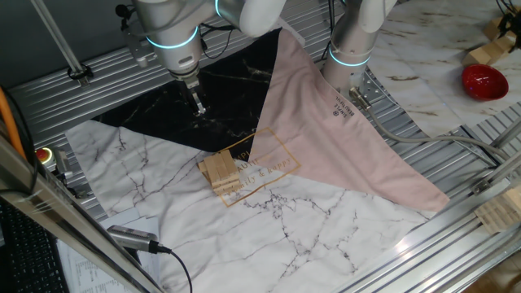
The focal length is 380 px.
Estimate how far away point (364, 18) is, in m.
0.943
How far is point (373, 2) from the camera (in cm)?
89.8
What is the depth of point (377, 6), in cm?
91.4
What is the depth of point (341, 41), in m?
1.051
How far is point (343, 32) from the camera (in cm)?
102.7
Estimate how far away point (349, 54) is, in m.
1.073
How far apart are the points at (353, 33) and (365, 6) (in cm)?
10.4
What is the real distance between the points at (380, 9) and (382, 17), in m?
0.043
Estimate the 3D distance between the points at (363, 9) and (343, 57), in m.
0.189
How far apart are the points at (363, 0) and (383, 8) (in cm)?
6.9
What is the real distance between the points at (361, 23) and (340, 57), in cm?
14.3
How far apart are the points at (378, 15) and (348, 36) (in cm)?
10.1
